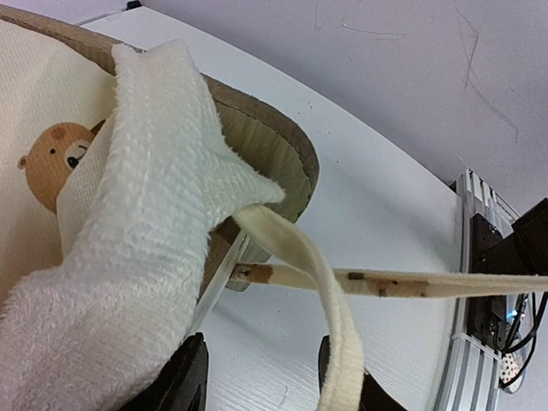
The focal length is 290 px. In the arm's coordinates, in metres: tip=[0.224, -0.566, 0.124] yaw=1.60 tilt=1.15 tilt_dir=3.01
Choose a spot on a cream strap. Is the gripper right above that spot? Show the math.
Cream strap: at (278, 237)
Where the gripper would land: (213, 373)
Error right in the image ≈ -0.005 m, after correcting for the viewing angle (in raw pixels, the point is right of the landing spot)
Error up in the image ≈ 0.030 m
Image right, in the arm's axes = (cos(yaw), sin(yaw)) = (cos(1.60), sin(1.60)) = (-0.029, 1.000)
Image up, in the arm's axes = (-sin(yaw), cos(yaw)) = (-1.000, -0.029)
Move = error right · image right + error up · image up = -0.005 · (-0.029, 1.000) + 0.030 · (-1.000, -0.029) = (-0.030, -0.006) m
Target = tip + move = (0.224, -0.566) + (-0.030, -0.006) = (0.194, -0.572) m
Length of the move = √((-0.030)² + (-0.006)²) = 0.031 m
Lined up (within 0.02 m)? 0.031 ≥ 0.02, so no
